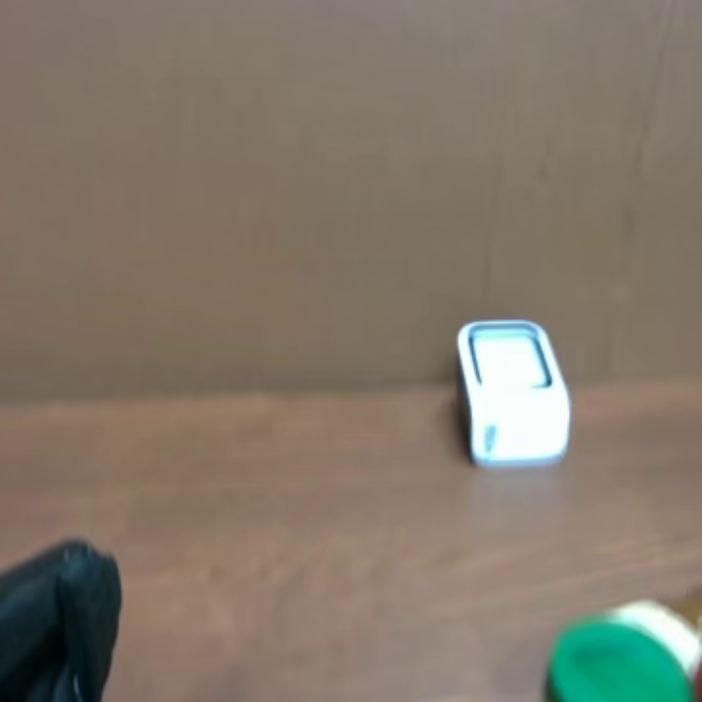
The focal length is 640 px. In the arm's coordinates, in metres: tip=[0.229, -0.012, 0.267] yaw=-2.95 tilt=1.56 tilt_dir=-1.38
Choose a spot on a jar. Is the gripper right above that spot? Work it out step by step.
Jar: at (617, 662)
Spot straight below the gripper: below the image
Offset right in the image ≈ 0.112 m
Offset up in the image ≈ 0.140 m
Image right, in the arm's axes = (cos(yaw), sin(yaw)) = (cos(-2.95), sin(-2.95)) = (-0.982, -0.190)
Image up, in the arm's axes = (-sin(yaw), cos(yaw)) = (0.190, -0.982)
Move = offset right × image right + offset up × image up = 0.112 × (-0.982, -0.190) + 0.140 × (0.190, -0.982) = (-0.083, -0.159) m
Goal = tip + move = (0.229, -0.012) + (-0.083, -0.159) = (0.146, -0.171) m
Distance to move = √((-0.083)² + (-0.159)²) = 0.179 m
Lined up (within 0.02 m)? 0.179 ≥ 0.02, so no
